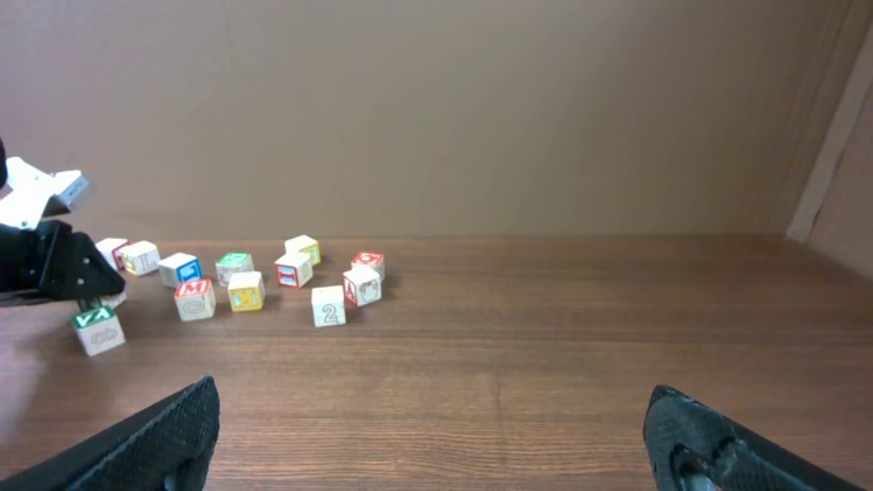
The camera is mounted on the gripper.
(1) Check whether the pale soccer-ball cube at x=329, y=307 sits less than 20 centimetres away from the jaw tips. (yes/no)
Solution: no
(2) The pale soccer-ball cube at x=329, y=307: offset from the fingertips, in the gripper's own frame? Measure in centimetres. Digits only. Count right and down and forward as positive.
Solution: (-10.2, 16.4, 29.5)
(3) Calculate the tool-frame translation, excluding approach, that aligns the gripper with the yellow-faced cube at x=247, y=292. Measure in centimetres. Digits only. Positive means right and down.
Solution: (-19.3, 16.3)
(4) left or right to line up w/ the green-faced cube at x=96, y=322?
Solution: left
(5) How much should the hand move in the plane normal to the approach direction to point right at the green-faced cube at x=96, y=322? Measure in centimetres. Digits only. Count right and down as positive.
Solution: (-30.4, 15.7)
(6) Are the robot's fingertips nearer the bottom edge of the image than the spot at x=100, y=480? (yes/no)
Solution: no
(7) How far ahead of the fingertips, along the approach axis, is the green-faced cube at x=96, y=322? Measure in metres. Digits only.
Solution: 0.256
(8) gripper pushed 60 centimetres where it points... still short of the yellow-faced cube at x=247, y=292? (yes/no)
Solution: no
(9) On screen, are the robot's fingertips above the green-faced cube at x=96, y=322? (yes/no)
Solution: no
